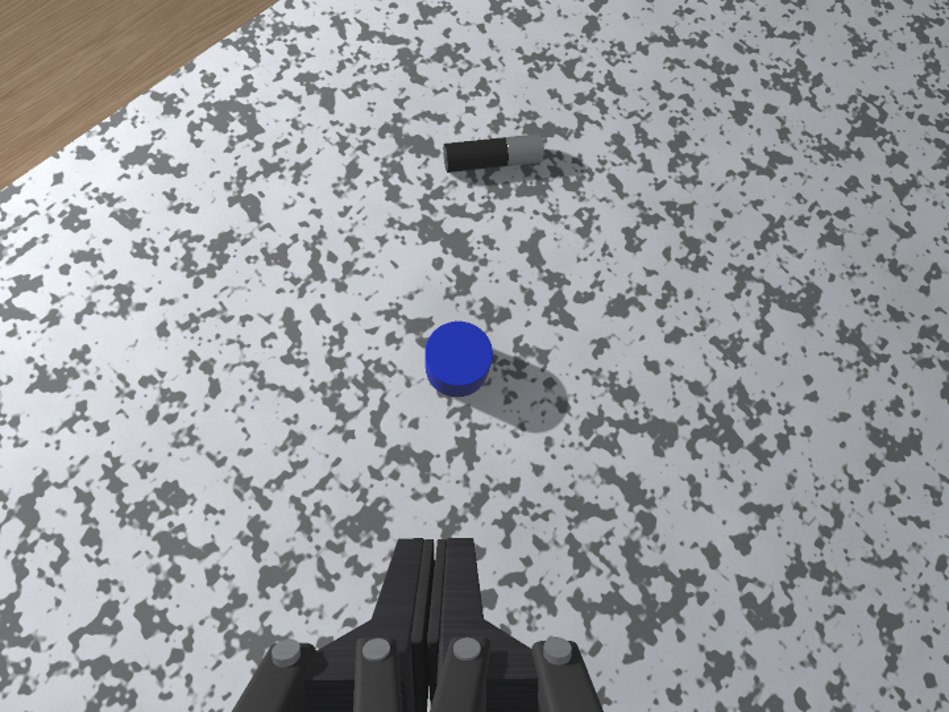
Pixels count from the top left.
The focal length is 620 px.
If we only count the gripper's forward direction, how far is the battery at (493, 153) from the fingertips in m? Just the number.
0.211
Horizontal and vertical move so the jaws point at the battery at (493, 153) in m? Just the number. Use signs: + is right and down.
0.017, -0.088
Compute the distance between the fingertips and the cylinder at (458, 359). [m] Just the number.
0.138
What lateral correction lines the TCP up with the spot at pixel (858, 306) in m? Just the number. Count right as positive.
0.202
Where does the spot at pixel (257, 156) sit, left or right, with respect to the gripper?
left
Give the lateral move that would center the gripper on the spot at pixel (149, 297). [m] Just the number. Count right as positive.
-0.144
fingertips to the spot at pixel (858, 306), forward component along the gripper's pointing direction only in m? Just the number.
0.189
fingertips to the spot at pixel (149, 297), forward component along the gripper's pointing direction only in m? Just the number.
0.167
